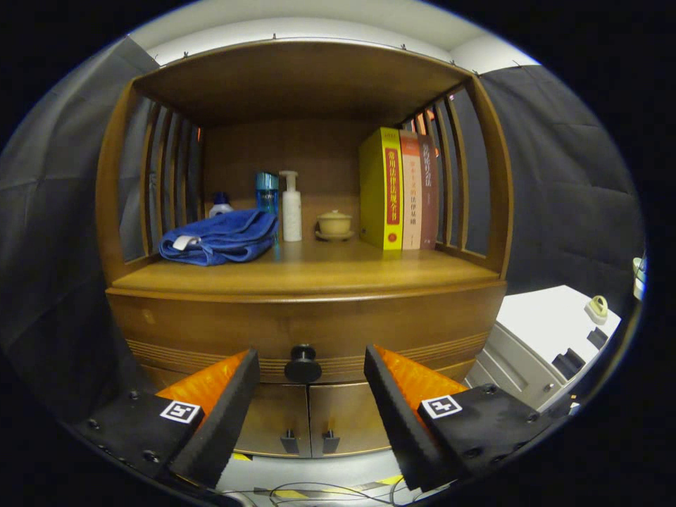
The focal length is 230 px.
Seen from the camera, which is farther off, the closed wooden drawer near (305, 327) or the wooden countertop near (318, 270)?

the wooden countertop

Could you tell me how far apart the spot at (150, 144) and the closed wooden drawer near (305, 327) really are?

around 48.8cm

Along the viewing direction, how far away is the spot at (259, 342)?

around 25.6cm

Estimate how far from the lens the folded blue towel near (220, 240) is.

around 34.8cm

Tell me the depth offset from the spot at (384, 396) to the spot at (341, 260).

around 29.8cm

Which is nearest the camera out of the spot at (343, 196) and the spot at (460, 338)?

the spot at (460, 338)

